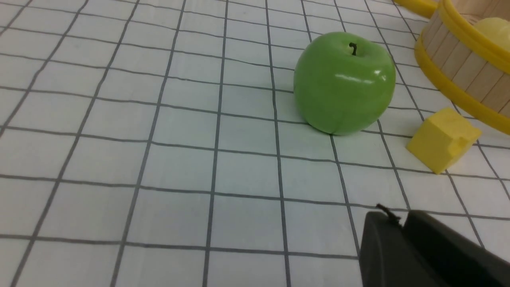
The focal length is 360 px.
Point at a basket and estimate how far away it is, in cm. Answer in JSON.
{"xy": [463, 62], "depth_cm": 35.8}
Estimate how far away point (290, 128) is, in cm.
30.2
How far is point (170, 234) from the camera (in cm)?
21.9
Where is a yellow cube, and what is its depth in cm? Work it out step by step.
Position in the image: (445, 136)
Edges: (422, 162), (462, 116)
Span in the image = √((462 - 422)² + (162 - 116)²) = 61 px
Physical span ≈ 4.8 cm
Distance from the camera = focal length × physical span / span in the image = 360 × 4.8 / 61 = 28.3 cm
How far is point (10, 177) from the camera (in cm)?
22.5
